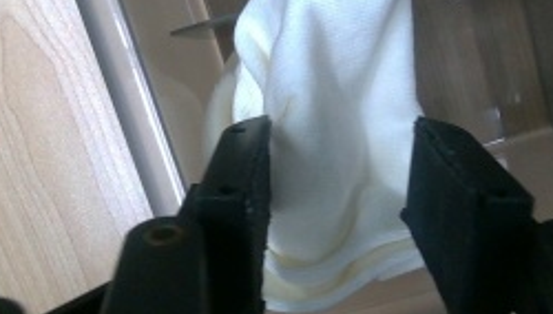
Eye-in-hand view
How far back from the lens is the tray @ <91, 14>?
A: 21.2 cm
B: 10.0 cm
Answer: B
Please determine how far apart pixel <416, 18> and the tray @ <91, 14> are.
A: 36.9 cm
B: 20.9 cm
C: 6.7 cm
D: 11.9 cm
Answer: D
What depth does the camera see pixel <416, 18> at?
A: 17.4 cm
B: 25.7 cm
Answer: A
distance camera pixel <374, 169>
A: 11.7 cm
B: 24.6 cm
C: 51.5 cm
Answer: A
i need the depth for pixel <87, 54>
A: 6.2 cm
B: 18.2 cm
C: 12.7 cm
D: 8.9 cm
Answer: B
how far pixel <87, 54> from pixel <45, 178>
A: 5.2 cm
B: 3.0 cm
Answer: A
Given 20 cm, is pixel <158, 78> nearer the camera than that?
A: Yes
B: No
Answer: A
